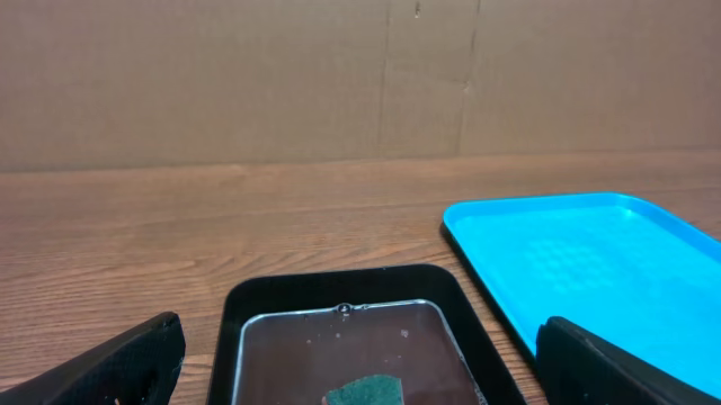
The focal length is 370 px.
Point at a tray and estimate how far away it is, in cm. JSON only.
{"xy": [411, 321], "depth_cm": 31.7}
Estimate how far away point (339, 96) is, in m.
0.58
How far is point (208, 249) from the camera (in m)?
0.40
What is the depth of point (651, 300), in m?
0.35
